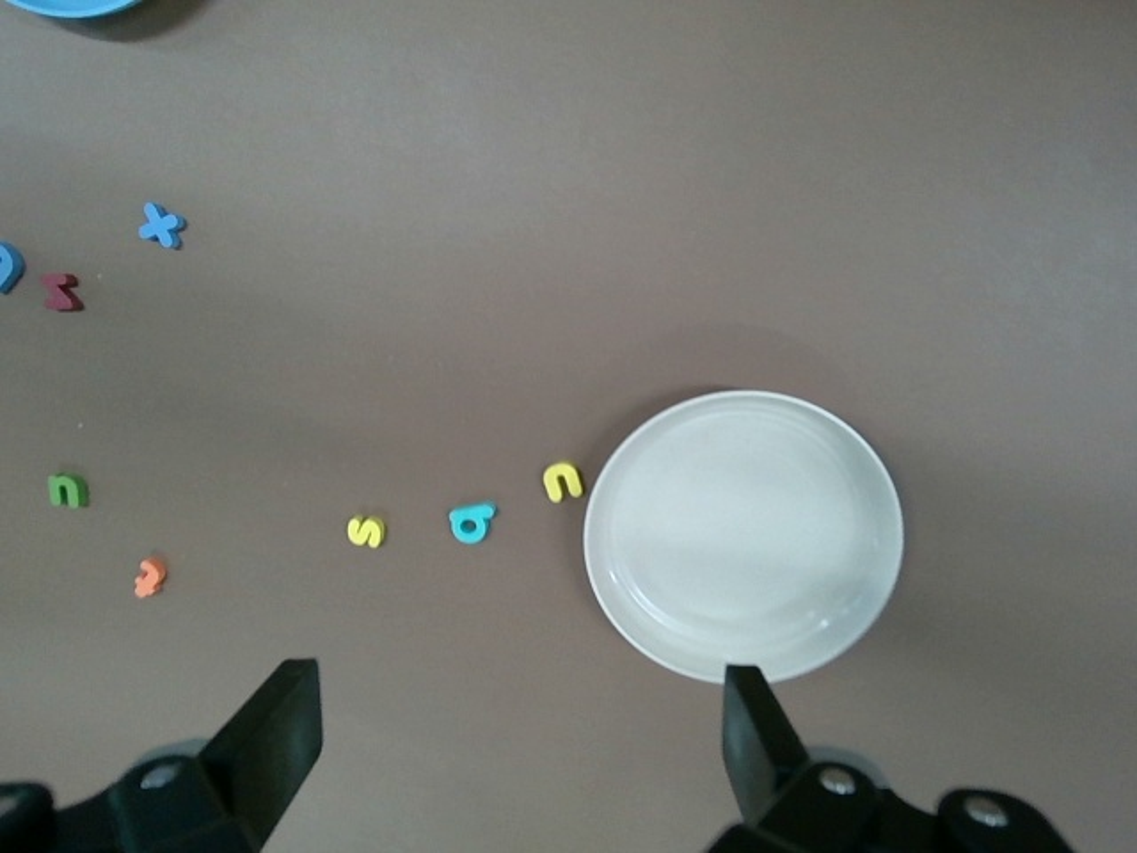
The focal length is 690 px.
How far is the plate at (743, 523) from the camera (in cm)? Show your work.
True size ≈ 20.0 cm
Opposite edges: (585, 536), (901, 536)
Apparent size = 901 - 585 = 316 px
Distance from the camera = focal length · true size / apparent size = 690 · 20.0 / 316 = 43.7 cm
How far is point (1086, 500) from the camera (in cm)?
42.8
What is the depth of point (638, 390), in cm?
44.7
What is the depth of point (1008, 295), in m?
0.406
